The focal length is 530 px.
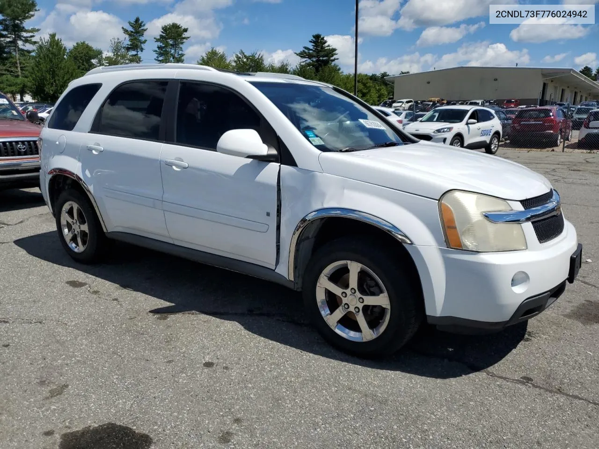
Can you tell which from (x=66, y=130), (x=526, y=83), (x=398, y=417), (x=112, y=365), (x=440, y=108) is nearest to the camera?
(x=398, y=417)

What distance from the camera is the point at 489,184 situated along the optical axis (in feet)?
10.1

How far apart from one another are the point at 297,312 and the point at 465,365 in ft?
4.42

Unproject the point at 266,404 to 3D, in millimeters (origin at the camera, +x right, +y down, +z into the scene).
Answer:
(-177, 978, 2885)

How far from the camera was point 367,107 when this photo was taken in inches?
182

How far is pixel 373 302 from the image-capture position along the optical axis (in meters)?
3.18

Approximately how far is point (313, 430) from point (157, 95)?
292cm

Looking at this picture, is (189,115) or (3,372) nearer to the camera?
(3,372)

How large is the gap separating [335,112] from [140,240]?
1955 millimetres

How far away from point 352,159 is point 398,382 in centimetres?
137

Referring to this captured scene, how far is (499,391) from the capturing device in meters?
3.02

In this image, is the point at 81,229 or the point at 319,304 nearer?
the point at 319,304

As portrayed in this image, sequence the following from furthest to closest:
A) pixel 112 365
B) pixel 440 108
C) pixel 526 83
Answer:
pixel 526 83
pixel 440 108
pixel 112 365

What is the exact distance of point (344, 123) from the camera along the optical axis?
3.97 meters

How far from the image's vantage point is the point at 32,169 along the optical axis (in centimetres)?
779

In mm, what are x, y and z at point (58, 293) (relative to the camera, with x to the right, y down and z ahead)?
(-2042, 584, 4492)

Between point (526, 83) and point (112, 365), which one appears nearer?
point (112, 365)

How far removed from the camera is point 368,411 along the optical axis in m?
2.81

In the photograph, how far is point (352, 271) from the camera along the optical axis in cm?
324

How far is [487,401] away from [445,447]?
0.52m

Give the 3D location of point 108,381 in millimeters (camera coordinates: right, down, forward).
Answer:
(-1112, 918, 3096)

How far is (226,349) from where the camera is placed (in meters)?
3.50

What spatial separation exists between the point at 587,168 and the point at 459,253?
12764 millimetres
